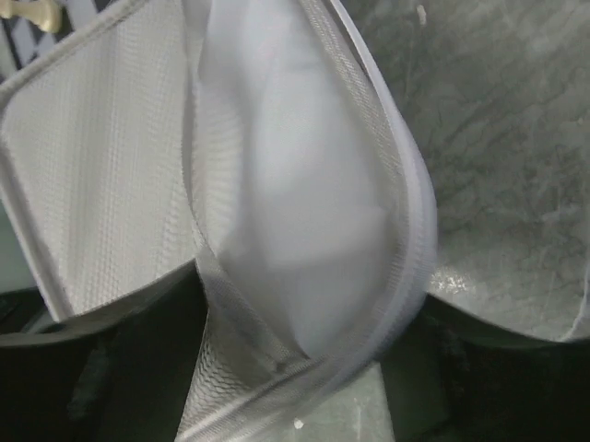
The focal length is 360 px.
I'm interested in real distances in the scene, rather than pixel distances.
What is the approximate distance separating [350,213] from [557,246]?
0.326 ft

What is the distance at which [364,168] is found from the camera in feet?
0.39

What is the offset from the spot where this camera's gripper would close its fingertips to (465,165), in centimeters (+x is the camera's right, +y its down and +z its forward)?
(8.1, -4.3, 1.7)

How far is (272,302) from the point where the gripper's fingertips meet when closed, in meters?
0.03

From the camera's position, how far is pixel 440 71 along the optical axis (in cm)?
16.5

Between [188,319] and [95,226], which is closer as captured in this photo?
[188,319]

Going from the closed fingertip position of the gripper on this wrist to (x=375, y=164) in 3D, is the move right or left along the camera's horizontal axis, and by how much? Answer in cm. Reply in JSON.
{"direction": "right", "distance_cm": 2.9}

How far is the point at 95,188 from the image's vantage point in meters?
0.19

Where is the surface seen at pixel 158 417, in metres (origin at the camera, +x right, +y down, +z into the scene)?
(-0.038, 0.052, 0.094)

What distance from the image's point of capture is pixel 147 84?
0.589 feet

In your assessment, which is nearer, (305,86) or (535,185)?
(305,86)

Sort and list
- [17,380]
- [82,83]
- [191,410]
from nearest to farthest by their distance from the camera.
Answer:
[17,380] < [191,410] < [82,83]

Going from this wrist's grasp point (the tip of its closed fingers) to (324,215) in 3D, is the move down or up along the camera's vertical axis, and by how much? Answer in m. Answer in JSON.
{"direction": "up", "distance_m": 0.020}

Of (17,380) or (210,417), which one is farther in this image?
(210,417)

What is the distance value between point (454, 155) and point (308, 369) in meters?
0.12

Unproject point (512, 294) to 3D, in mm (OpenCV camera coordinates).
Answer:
(96, 34, 164)

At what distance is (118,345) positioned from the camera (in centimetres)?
7.4

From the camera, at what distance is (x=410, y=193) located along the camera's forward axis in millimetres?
103

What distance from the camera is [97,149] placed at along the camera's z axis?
0.620 feet

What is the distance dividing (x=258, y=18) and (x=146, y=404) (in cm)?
13.4

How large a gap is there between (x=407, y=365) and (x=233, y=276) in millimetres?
64

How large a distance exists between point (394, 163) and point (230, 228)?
61mm

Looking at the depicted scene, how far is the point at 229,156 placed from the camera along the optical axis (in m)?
0.14

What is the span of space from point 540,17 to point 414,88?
5.4 cm

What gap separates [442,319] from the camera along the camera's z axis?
0.268 feet

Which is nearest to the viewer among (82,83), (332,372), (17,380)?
(17,380)

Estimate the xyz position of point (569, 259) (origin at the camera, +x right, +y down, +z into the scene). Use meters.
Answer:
(0.112, 0.017, 0.150)
